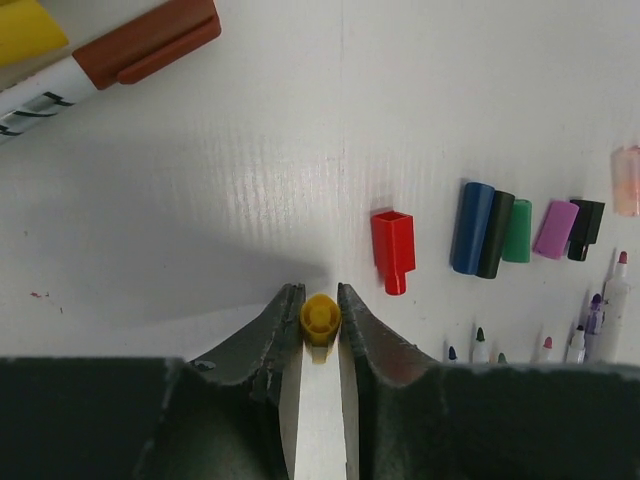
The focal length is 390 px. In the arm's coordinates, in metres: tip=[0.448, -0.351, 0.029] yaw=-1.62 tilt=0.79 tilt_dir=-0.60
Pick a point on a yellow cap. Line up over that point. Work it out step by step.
Yellow cap: pixel (321, 319)
Spot straight below the gripper: (313, 286)
Offset right in the picture: about -0.015 m, after correcting for the viewing angle (in raw pixels, the point is right of the landing spot)
Offset up in the picture: about 0.003 m
Picture right, in the arm's axes = (cos(yaw), sin(yaw)) = (cos(-1.62), sin(-1.62)) = (-0.049, -0.999)
Picture up, in the arm's axes = (-sin(yaw), cos(yaw)) = (0.999, -0.049)
Move = offset right * picture right + offset up * picture up = -0.015 * (-0.049, -0.999) + 0.003 * (0.999, -0.049) = (0.004, 0.015) m
New position = tip + move = (0.448, -0.351) + (0.004, 0.015) = (0.452, -0.336) m
Distance to move = sqrt(0.004^2 + 0.015^2) = 0.016 m
Lined up to begin with (within 0.02 m)? 0.016 < 0.02, so yes
